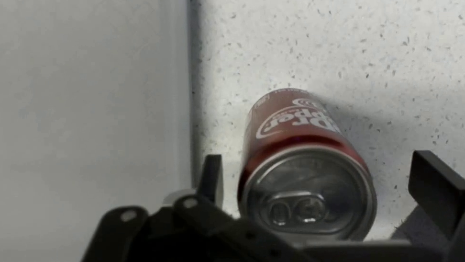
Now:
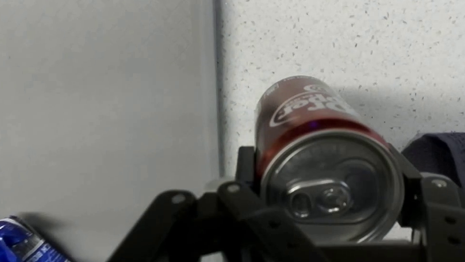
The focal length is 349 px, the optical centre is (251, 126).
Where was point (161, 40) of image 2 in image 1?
[123, 65]
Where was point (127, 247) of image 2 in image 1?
on the gripper
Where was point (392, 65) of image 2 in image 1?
[411, 101]
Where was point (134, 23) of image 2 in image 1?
[88, 42]
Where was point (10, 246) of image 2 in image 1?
out of view
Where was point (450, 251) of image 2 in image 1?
on the gripper
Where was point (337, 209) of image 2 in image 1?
moved
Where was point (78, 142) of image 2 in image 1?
[18, 187]
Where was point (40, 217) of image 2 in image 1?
out of view
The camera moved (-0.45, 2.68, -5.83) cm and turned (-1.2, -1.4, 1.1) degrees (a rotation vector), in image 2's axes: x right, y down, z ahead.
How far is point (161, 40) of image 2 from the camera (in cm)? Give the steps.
In image 1: (123, 65)
Lens distortion: small
With the camera's turn undone = (123, 65) rotated by (1.2, 1.4, -1.1) degrees = (131, 60)
Disparity in x = 131 - 161 = -30 px
Pixels from centre = 131 - 251 = -120 px
Depth = (focal length * move right - pixels from centre * move ahead) / disparity = (349 * (-0.45) - (-120) * (-5.83)) / (-30) = (-157.05 - 699.6) / (-30) = -856.65 / (-30) = 28.6 cm
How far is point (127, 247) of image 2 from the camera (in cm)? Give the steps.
In image 1: it moves with the camera, so can't triangulate
Depth ~ 9.3 cm
